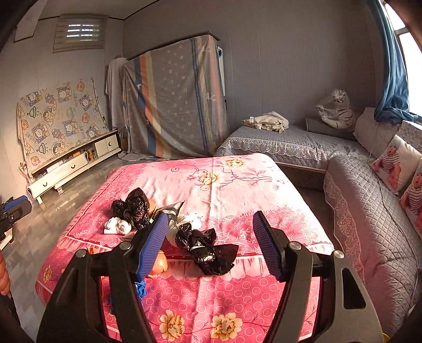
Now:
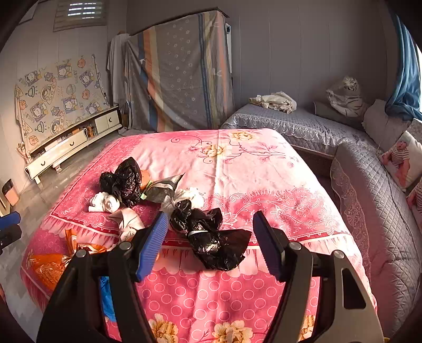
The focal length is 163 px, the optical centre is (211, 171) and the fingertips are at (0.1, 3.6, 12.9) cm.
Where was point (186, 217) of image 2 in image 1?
[188, 236]
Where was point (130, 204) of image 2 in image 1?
[140, 227]
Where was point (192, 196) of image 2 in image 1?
[192, 220]
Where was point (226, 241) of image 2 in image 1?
[219, 253]
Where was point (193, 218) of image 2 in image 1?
[193, 237]
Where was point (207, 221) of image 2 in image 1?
[204, 239]
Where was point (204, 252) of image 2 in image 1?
[202, 262]
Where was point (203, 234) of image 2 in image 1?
[201, 248]
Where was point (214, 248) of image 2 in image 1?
[210, 259]
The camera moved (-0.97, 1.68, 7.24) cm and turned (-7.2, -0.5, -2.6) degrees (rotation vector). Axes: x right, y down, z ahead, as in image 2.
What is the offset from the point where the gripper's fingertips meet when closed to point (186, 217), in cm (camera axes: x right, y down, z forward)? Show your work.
Match in image 1: (188, 236)
Lens distortion: small
Corrected for the turn = (188, 236) rotated by (7.2, 0.5, 2.6) degrees = (188, 212)
Shift in y = 212 - 217 = -5 px, too small to triangulate
Depth ≈ 23.2 cm
Right of the camera ≈ -3.6 cm
Down from the camera ≈ 6.8 cm
Offset = (right, down, depth) - fingertips = (-3.6, 6.8, 23.2) - (0.1, 3.6, 12.9) = (-3.7, 3.2, 10.3) cm
Between the fingers? no
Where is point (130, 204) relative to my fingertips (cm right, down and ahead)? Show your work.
Match in image 1: (140, 227)
Lens distortion: large, but it mostly cancels out here
Corrected for the turn = (140, 227) rotated by (7.2, 0.5, 2.6) degrees = (142, 202)
Shift in x = 142 - 130 = 12 px
Pixels from centre = 142 - 211 = -69 px
Depth = (focal length * move right - pixels from centre * move ahead) / shift = (163 * (-0.97) - (-69) * 7.24) / 12 = (-158.11 - (-499.56)) / 12 = 341.45 / 12 = 28.5 cm
Right of the camera ≈ -15.8 cm
Down from the camera ≈ 6.3 cm
Offset = (right, down, depth) - fingertips = (-15.8, 6.3, 28.5) - (0.1, 3.6, 12.9) = (-15.9, 2.7, 15.6) cm
Between the fingers? no
